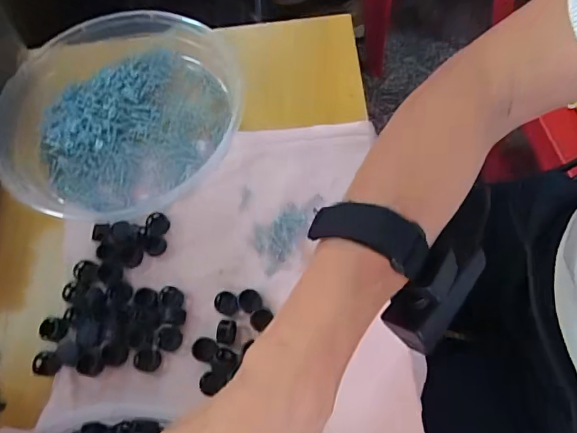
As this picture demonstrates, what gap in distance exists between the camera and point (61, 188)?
39.6 centimetres

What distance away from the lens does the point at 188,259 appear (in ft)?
1.21

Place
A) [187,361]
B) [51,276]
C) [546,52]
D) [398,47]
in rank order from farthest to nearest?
[398,47], [51,276], [187,361], [546,52]

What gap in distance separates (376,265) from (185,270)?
7.00 inches

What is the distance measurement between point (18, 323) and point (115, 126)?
174 mm

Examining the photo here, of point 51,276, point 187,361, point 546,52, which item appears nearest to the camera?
point 546,52

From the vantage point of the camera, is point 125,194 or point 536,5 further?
point 125,194

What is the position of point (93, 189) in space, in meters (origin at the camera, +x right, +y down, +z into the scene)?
(-0.161, -0.023, 0.394)

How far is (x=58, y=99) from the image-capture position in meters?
0.42

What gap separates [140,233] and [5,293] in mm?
118

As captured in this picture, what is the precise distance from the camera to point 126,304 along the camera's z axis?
35.3 cm

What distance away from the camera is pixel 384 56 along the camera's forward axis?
109.7 cm

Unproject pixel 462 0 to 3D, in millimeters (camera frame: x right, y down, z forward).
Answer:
(411, -510, 1054)

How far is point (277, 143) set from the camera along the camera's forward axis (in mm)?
401

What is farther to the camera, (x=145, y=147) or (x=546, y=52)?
(x=145, y=147)

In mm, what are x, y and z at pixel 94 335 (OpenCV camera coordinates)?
(-140, 86, 345)

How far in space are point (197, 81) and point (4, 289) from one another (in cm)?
23.7

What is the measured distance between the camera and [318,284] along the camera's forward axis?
24.2 centimetres

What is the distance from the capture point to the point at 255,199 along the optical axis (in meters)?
0.38

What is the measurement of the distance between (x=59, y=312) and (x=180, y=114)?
0.619 feet

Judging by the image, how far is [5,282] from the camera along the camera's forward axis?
1.279 ft

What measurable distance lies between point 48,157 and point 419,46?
93.6 centimetres
